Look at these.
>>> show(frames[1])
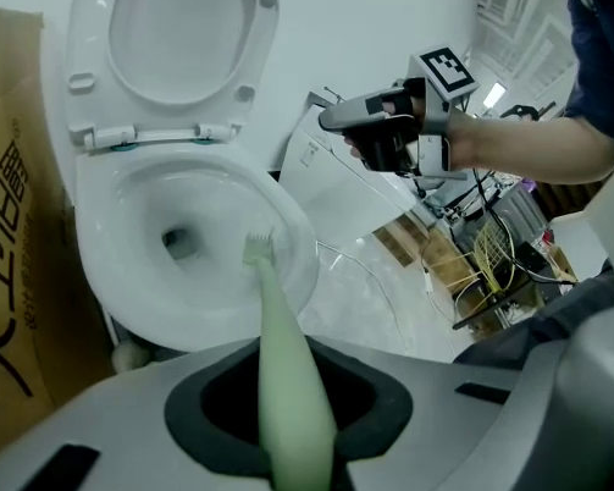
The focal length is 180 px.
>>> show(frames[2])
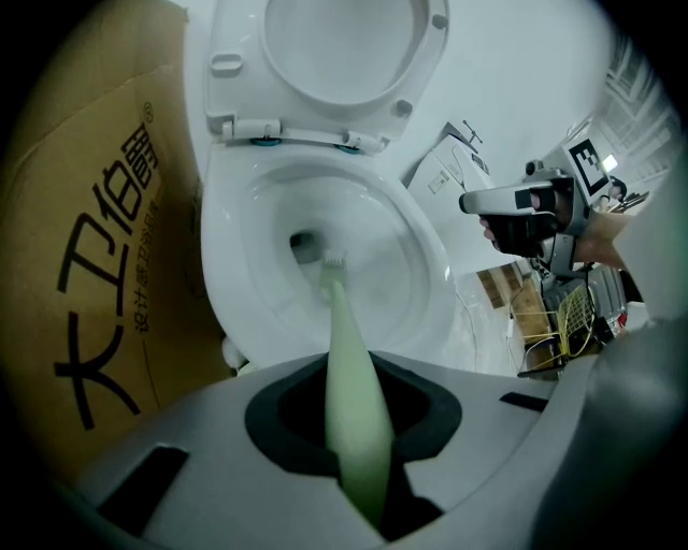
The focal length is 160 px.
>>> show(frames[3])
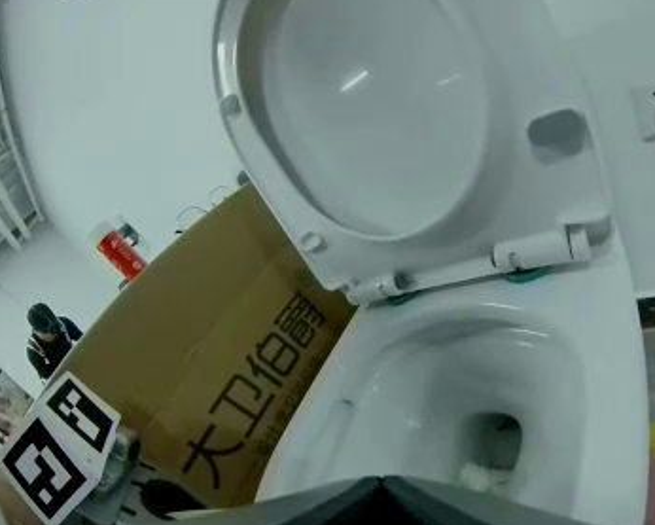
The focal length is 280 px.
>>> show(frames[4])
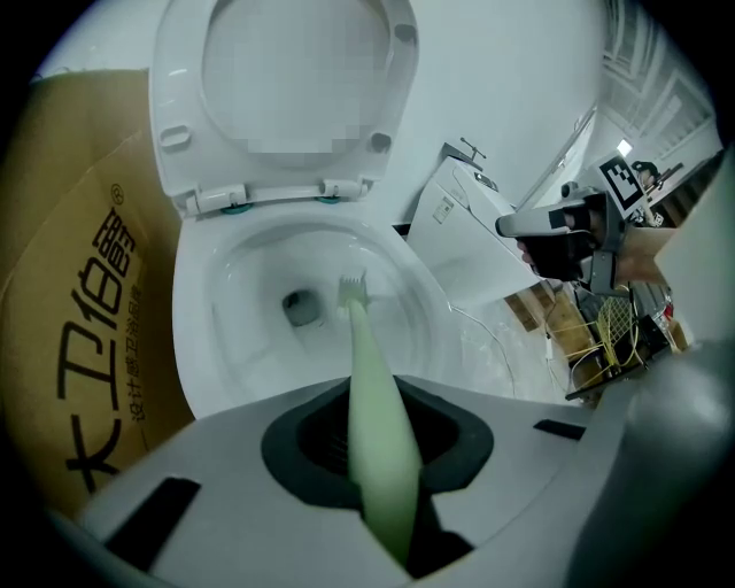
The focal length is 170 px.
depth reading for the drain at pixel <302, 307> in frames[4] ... 44.0 cm
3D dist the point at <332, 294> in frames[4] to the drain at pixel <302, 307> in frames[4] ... 10.9 cm
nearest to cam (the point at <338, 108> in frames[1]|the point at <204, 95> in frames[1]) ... the point at <338, 108> in frames[1]
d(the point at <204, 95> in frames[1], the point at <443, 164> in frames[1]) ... 39.1 cm
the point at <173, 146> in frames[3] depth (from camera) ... 86.4 cm
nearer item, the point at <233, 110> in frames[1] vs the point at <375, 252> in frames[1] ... the point at <233, 110> in frames[1]
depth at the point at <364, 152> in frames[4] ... 24.9 cm
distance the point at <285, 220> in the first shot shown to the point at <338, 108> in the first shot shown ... 21.1 cm
